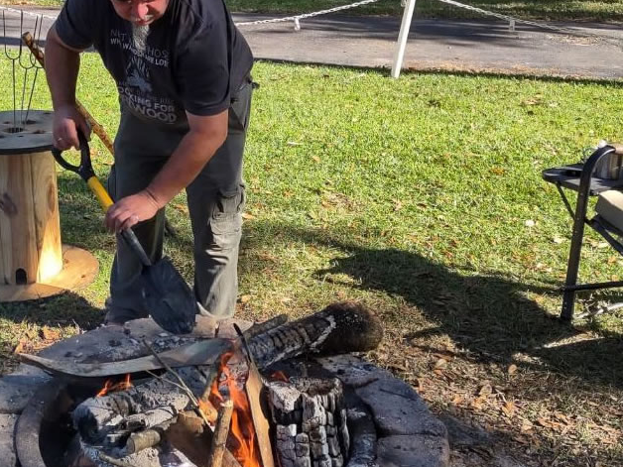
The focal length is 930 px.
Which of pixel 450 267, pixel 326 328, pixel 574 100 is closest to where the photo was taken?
pixel 326 328

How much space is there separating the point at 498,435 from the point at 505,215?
7.88 feet

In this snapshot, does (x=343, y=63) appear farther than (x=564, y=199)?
Yes

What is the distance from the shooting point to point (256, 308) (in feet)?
14.9

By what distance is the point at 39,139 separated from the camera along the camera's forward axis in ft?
14.4

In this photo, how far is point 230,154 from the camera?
3644 millimetres

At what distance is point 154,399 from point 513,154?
190 inches

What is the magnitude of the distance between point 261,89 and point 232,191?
5.00 metres

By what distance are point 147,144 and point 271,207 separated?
89.3 inches

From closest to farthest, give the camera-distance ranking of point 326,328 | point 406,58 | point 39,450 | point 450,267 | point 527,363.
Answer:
1. point 39,450
2. point 326,328
3. point 527,363
4. point 450,267
5. point 406,58

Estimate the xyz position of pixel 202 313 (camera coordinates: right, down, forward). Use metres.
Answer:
(-0.45, 0.33, 3.82)

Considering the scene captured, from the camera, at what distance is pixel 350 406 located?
3019 millimetres

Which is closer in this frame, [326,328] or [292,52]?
[326,328]

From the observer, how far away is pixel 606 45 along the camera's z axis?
11.5 m

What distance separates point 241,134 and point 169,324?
0.83 metres

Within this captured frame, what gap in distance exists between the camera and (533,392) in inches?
160

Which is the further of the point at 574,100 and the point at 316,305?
the point at 574,100

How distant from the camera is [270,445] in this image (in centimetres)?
278

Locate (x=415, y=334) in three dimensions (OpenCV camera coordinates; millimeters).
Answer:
(476, 470, 4451)

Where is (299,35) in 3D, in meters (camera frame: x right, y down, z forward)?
(-0.15, -2.43, 11.41)

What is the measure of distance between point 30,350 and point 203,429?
1.56 m

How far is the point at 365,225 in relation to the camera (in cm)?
562

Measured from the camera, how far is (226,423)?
8.45 feet
